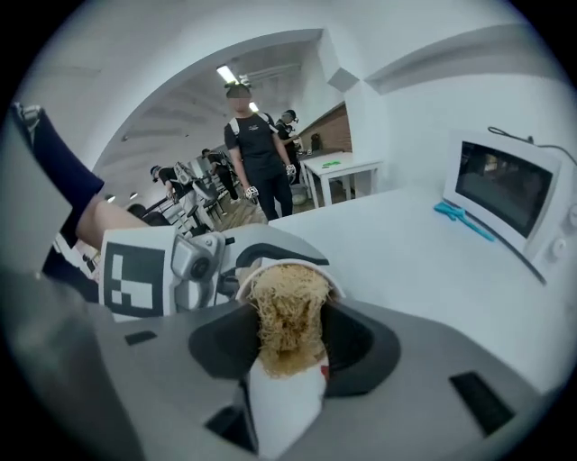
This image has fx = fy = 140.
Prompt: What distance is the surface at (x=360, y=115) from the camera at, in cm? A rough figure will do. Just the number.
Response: 99

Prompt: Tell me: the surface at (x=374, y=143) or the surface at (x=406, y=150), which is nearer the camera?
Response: surface at (x=406, y=150)

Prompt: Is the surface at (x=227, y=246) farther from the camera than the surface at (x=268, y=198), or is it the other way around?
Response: surface at (x=268, y=198)

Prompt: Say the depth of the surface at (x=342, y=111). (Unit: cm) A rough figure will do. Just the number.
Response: 153

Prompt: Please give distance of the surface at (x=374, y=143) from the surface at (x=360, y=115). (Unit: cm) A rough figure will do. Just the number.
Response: 31

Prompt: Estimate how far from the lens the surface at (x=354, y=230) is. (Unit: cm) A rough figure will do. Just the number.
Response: 34

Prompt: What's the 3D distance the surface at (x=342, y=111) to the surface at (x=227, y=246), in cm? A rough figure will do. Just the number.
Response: 235

